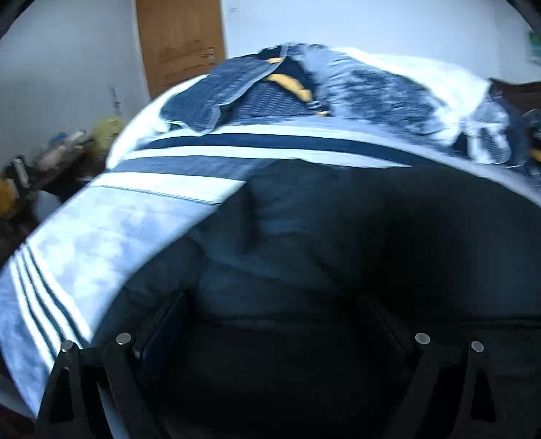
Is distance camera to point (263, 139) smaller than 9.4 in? no
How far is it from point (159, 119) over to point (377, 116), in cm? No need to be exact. 84 cm
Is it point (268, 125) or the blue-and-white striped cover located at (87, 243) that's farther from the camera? point (268, 125)
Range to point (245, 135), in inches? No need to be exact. 24 in
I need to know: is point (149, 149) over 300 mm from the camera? yes
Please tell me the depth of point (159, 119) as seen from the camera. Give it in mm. 785 mm
